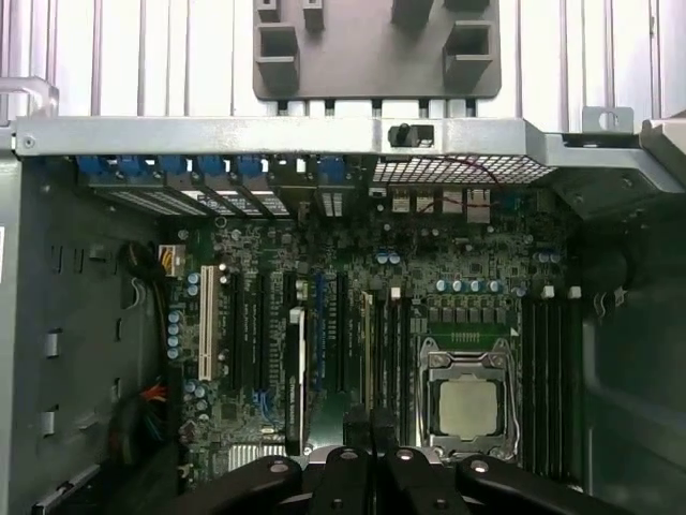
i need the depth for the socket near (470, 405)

31.9 centimetres

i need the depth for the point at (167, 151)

18.3 centimetres

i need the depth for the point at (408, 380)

32.5 centimetres

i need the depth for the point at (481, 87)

35.3 centimetres

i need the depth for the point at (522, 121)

18.4 centimetres

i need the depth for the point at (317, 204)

26.8 centimetres

